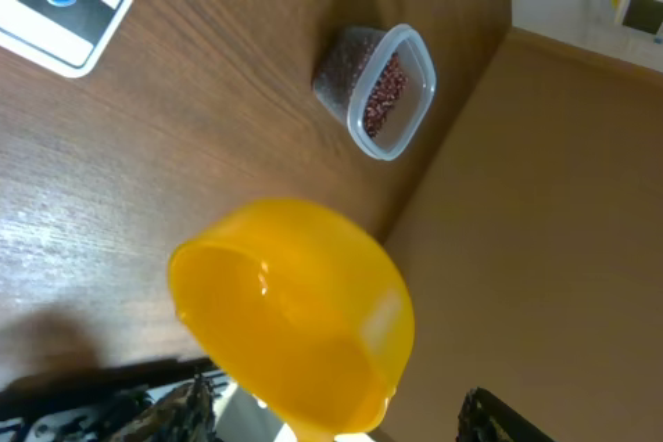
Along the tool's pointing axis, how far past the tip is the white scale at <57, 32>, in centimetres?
19.5 centimetres

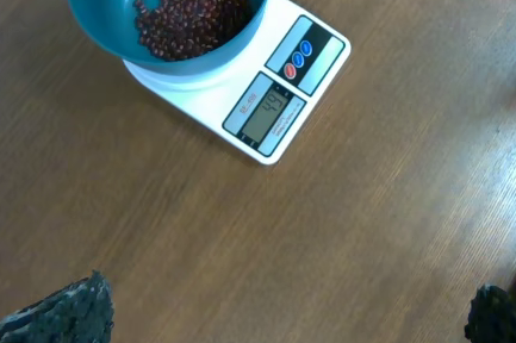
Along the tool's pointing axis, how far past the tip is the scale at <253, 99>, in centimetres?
29.6 centimetres

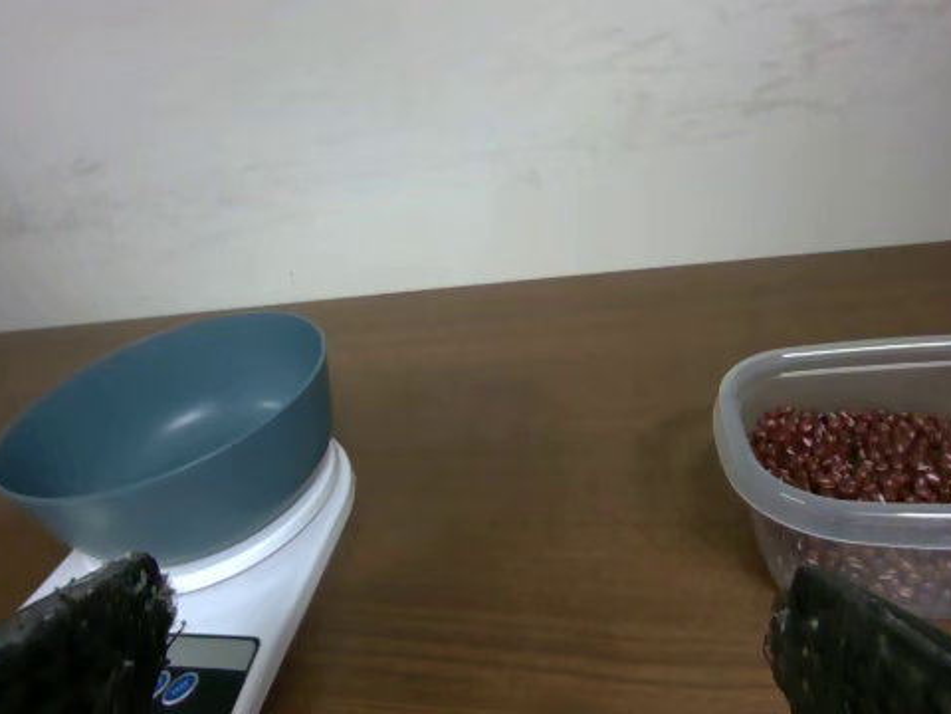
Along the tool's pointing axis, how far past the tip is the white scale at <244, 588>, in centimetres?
16.3 centimetres

